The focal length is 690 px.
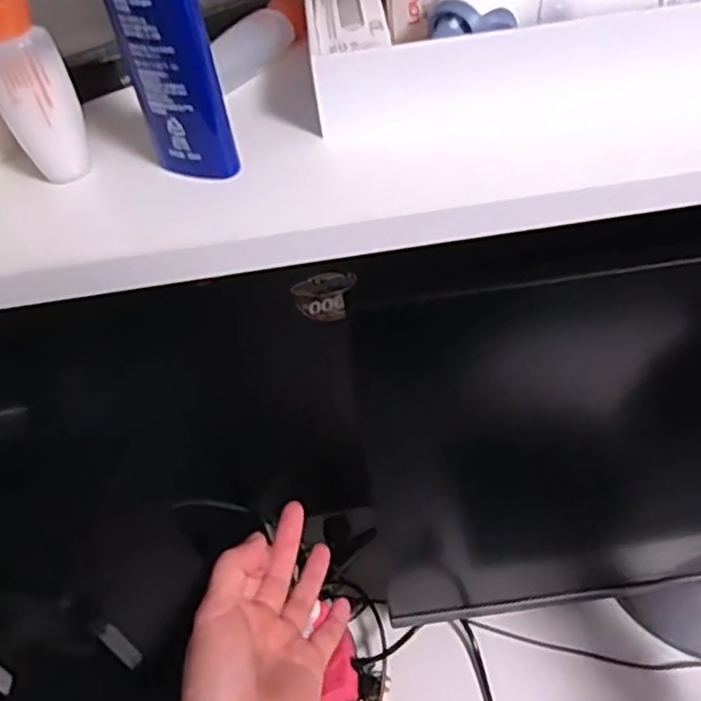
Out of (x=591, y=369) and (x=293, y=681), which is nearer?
(x=293, y=681)

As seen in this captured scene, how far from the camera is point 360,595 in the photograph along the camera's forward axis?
65.9 centimetres

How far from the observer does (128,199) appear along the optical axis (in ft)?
0.838

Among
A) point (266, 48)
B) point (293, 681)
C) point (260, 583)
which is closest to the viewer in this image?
point (266, 48)

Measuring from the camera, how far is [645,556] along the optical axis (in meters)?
0.686

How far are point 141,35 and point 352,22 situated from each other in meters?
0.089

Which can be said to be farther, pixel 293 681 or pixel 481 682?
pixel 481 682

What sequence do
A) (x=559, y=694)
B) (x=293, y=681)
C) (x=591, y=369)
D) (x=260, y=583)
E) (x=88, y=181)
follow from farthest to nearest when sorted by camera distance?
(x=591, y=369)
(x=559, y=694)
(x=260, y=583)
(x=293, y=681)
(x=88, y=181)

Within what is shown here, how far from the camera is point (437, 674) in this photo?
62.1cm

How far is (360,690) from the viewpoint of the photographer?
61.0 centimetres

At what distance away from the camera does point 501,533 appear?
2.326 feet

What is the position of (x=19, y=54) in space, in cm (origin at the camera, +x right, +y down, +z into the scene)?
(-11.1, -9.9, 22.7)

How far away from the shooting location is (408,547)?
2.190 ft

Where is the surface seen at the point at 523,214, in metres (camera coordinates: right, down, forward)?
(0.060, -0.047, 0.238)

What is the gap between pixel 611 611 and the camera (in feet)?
2.107

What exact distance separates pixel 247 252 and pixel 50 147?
0.290 ft

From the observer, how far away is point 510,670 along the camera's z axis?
0.623 metres

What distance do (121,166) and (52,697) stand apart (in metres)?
0.350

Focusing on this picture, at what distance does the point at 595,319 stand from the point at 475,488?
0.207 metres

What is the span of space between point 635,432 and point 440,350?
204 millimetres

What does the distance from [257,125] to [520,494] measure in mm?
539

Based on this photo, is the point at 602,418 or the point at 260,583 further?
the point at 602,418

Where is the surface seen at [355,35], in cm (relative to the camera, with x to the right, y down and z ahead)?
(0.2, -12.1, 25.9)
